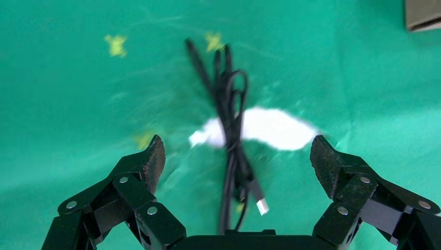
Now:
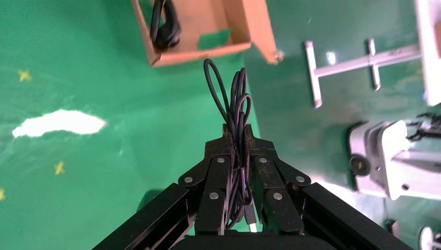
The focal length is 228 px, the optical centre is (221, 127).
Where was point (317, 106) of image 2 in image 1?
out of view
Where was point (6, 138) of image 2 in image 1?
[181, 148]
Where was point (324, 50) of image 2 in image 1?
out of view
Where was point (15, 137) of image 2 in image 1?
[192, 146]
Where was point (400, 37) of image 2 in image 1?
out of view
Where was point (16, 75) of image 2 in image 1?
[203, 43]
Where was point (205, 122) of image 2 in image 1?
out of view
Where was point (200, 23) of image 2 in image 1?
out of view
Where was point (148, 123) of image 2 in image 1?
[386, 139]
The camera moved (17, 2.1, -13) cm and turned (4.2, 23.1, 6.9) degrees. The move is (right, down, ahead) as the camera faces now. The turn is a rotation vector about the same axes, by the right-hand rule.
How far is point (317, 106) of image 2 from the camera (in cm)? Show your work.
Match in image 1: out of view, so can't triangulate
Estimated depth ~ 163.0 cm
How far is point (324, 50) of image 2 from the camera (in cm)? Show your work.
Match in image 1: out of view, so can't triangulate
Estimated depth ~ 169.2 cm
